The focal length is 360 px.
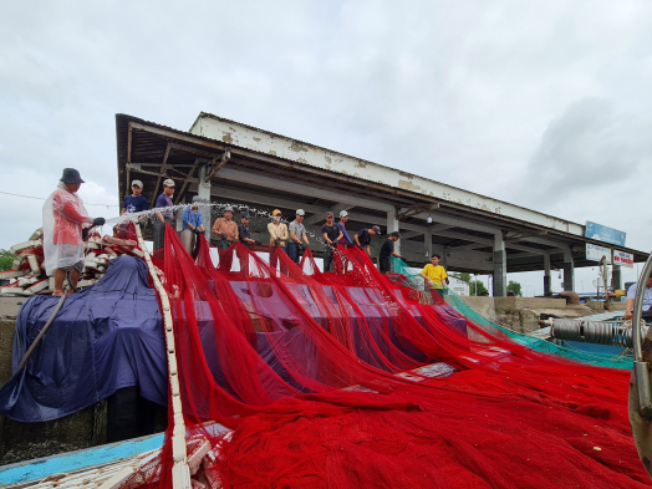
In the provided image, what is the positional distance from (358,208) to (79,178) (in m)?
10.4

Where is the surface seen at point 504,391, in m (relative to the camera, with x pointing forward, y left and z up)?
(3.27, -1.62, -1.33)

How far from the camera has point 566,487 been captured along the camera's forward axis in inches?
67.8

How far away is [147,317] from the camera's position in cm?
358

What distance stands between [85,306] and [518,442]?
12.5ft

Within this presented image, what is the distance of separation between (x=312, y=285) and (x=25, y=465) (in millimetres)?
3139

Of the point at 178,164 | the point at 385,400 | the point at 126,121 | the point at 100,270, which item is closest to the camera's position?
the point at 385,400

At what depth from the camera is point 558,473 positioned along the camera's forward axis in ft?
5.98

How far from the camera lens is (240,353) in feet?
10.6

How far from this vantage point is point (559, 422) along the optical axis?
2.46 metres

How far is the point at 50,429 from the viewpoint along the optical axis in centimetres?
322

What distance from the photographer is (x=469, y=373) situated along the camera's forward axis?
13.1ft

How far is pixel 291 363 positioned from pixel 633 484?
2.66 metres

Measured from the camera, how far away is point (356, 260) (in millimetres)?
5905

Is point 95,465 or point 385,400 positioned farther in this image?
point 385,400

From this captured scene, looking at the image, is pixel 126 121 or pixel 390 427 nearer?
pixel 390 427

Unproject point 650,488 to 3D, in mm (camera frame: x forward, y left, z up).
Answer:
(1666, -1504, -1131)

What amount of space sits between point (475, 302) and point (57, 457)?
10084mm

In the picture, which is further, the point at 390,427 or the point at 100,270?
the point at 100,270

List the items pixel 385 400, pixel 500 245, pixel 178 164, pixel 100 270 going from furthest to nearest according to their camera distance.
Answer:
pixel 500 245 → pixel 178 164 → pixel 100 270 → pixel 385 400

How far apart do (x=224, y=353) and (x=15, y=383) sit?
179 cm

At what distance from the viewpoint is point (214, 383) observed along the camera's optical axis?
2.91 metres

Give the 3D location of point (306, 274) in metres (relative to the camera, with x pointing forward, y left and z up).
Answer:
(5.23, 0.28, -0.43)
